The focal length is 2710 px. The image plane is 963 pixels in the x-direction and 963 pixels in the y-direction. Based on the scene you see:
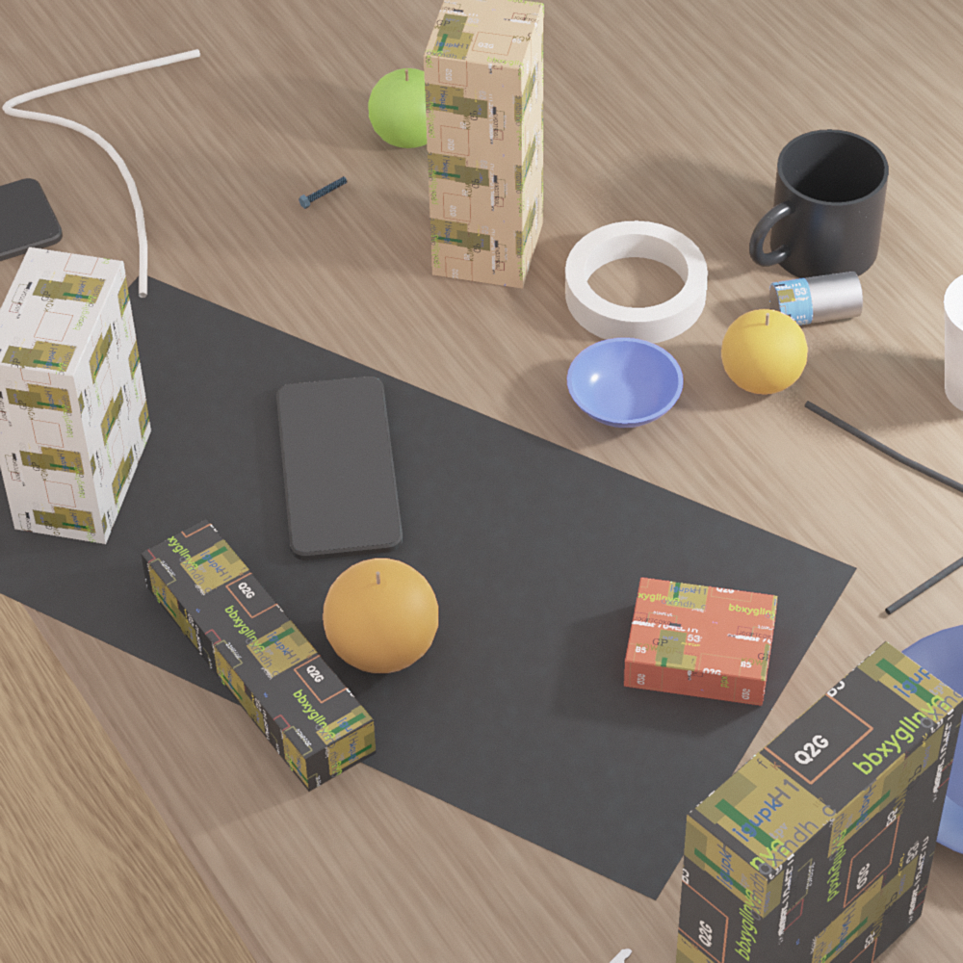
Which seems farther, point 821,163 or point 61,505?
point 821,163

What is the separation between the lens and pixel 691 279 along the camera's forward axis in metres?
1.96

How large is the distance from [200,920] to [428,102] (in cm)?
113.4

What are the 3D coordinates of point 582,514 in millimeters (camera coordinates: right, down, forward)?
(69, 23, 1852)

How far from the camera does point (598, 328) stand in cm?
195.5

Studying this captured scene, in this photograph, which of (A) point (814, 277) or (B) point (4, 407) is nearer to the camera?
(B) point (4, 407)

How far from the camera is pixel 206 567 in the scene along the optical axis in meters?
1.78

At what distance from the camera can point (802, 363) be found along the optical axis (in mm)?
1897

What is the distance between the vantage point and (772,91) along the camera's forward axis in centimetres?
213.0

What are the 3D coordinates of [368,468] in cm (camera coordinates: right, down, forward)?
(-7.8, -0.9, 187.1)

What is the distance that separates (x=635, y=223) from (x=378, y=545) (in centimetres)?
34.4

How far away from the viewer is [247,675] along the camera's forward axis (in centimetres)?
172.1

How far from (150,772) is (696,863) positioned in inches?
16.65

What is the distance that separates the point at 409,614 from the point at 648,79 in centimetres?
60.6

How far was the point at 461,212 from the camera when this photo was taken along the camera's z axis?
1947 mm

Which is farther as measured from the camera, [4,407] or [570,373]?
[570,373]

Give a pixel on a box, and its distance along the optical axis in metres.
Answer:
(259, 655), 1.731 metres

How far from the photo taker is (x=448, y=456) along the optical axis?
1.89 metres
